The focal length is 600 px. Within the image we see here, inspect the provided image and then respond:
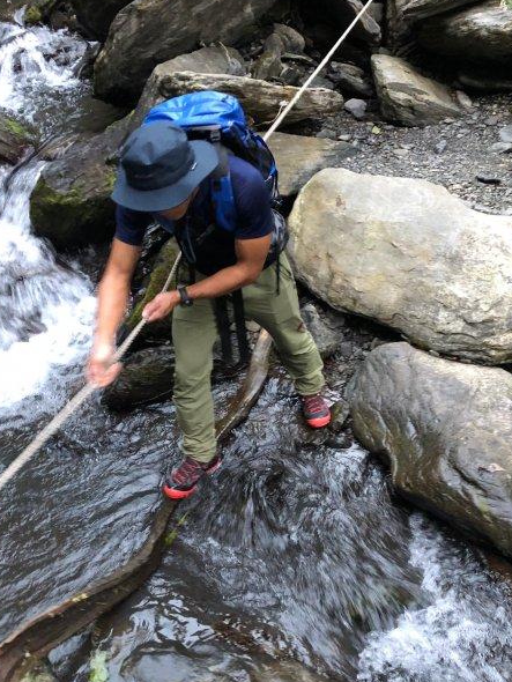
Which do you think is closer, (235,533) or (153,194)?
(153,194)

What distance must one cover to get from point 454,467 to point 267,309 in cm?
180

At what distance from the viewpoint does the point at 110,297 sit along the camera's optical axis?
12.0 ft

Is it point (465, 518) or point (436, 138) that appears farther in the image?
point (436, 138)

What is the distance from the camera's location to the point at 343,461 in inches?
201

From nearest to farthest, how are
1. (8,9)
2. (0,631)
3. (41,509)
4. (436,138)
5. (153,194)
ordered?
(153,194)
(0,631)
(41,509)
(436,138)
(8,9)

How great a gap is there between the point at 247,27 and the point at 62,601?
7725 mm

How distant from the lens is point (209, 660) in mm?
3736

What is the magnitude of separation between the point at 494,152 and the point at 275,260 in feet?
13.1

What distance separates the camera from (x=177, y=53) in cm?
825

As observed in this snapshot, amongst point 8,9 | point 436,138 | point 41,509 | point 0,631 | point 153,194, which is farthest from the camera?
point 8,9

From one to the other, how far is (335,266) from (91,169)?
10.8 ft

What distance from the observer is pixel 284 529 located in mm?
4639

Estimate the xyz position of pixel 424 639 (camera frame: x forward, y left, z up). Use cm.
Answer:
(397, -115, -203)

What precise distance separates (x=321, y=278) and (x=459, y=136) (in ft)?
9.59

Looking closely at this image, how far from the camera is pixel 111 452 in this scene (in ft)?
18.0

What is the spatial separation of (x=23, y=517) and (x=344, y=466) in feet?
8.82

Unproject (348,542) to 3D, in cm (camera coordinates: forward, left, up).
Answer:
(453, -71, -155)

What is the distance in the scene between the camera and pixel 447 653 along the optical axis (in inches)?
153

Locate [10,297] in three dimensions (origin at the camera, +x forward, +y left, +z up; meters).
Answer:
(7.17, 2.86, 0.50)

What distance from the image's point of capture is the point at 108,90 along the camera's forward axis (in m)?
8.87

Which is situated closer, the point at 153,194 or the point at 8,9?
the point at 153,194

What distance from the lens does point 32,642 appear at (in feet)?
11.9
